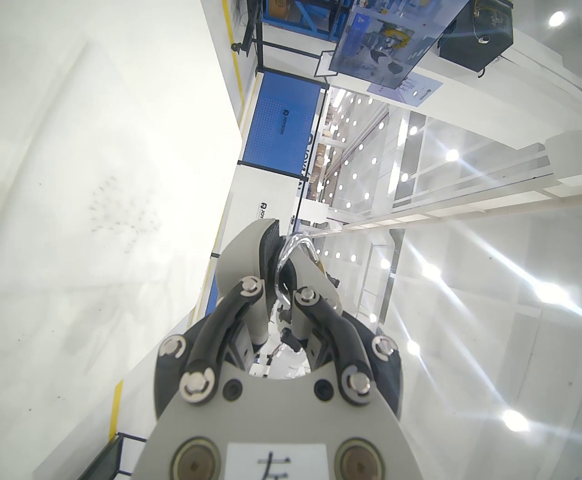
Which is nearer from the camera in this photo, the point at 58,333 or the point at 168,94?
the point at 58,333

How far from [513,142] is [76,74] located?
523.4 centimetres

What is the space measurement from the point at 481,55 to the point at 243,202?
3.400m

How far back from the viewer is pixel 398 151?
263.44 inches

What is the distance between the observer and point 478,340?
216.38 inches

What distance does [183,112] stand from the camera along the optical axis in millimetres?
317

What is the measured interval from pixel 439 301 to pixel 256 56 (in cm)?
694.6

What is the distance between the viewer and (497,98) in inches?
101.21

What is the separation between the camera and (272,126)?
3340 millimetres

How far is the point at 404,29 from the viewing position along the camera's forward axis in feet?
5.629

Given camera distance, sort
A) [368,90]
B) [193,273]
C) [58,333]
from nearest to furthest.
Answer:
[58,333] < [193,273] < [368,90]

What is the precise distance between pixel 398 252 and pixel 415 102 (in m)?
4.986

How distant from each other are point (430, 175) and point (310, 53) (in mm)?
5044

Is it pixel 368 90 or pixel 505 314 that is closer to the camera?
pixel 368 90

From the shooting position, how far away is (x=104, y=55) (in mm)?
165

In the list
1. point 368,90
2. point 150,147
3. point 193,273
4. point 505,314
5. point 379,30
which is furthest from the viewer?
point 505,314

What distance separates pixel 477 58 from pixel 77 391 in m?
3.835

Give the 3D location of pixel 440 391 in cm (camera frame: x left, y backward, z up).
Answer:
(-423.8, -554.0, -404.5)

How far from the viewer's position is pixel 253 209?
11.108ft

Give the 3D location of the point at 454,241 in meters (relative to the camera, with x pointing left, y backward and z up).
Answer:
(-4.767, -5.874, 0.011)

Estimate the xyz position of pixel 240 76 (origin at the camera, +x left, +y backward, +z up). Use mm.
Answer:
(535, -2608, 2050)

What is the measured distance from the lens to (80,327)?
23.5 cm
